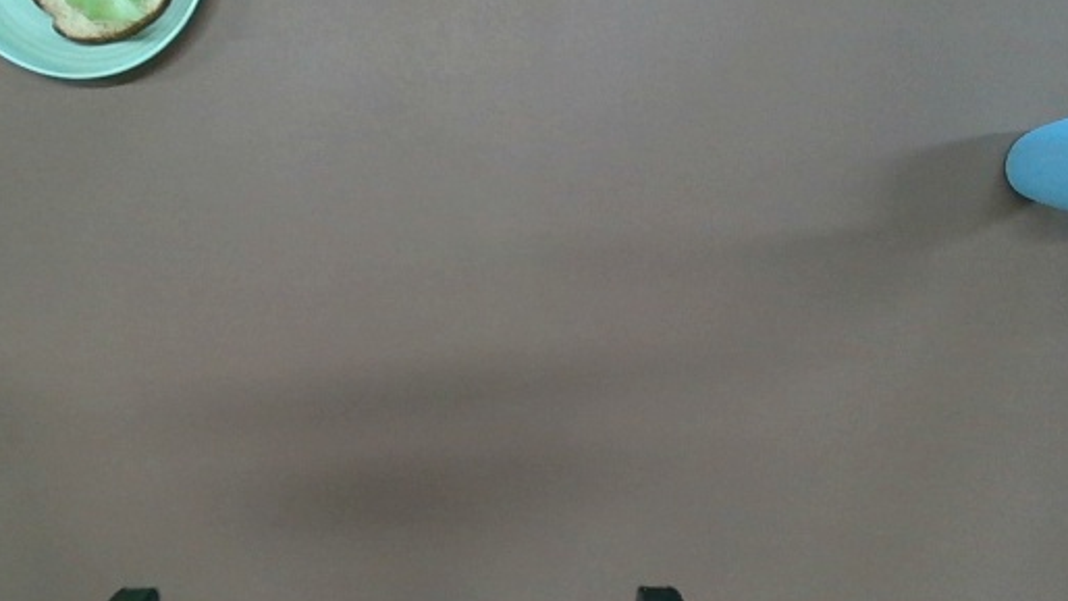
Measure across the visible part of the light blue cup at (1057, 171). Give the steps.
Real span ≈ 6.3 cm
Edge pixels: (1057, 121), (1057, 206)
Apparent span = 206 - 121 = 85 px
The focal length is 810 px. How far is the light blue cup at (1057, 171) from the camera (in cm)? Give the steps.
Depth = focal length × real span / apparent span = 810 × 6.3 / 85 = 60.0 cm
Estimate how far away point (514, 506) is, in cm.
66.6
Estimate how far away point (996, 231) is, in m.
0.637
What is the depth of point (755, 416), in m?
0.658
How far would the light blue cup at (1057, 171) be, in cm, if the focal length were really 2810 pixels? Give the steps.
Depth = focal length × real span / apparent span = 2810 × 6.3 / 85 = 208.3 cm
